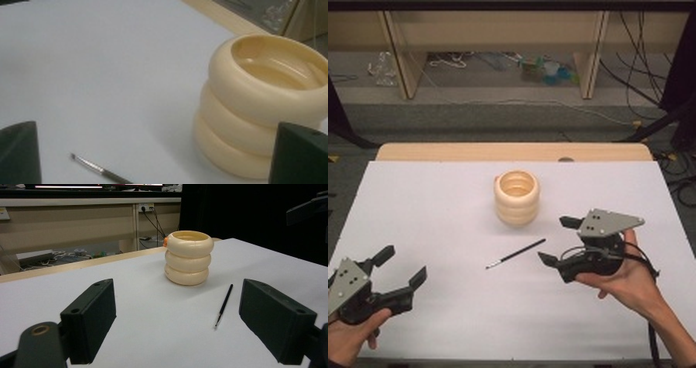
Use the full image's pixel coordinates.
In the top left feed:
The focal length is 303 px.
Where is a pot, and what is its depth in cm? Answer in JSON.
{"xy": [266, 102], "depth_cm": 21.4}
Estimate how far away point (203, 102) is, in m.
0.269
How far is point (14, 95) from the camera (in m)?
0.339
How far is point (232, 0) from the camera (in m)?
2.138
